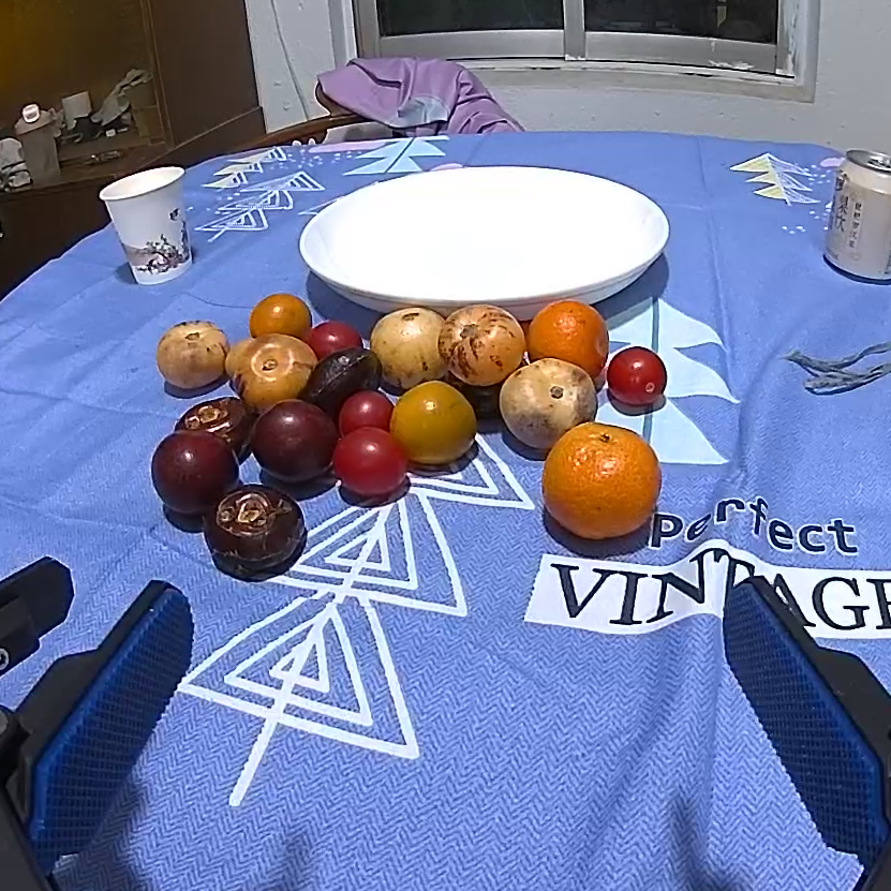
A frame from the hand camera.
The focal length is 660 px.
Could you tell me how far apart the white plate at pixel column 518, row 240 and the paper cup at pixel column 143, row 202 really are in m? A rough figure will do. Answer in a sentence. The distance is about 0.30 metres.
Measure the width of the larger orange at pixel column 602, row 473 from the image. Answer in m. A rough figure will do. Tell me briefly. About 0.04 metres, judging by the image.
Guess how far the paper cup at pixel column 143, row 202 is from the lens. Answer in m. A rough figure will do. Answer in a sentence. The paper cup at pixel column 143, row 202 sits about 0.46 metres away.
Between the drink can at pixel column 875, row 188 and the larger orange at pixel column 602, row 473, what's the distance in m? A rough figure will do. Answer in a sentence. My estimate is 0.34 metres.
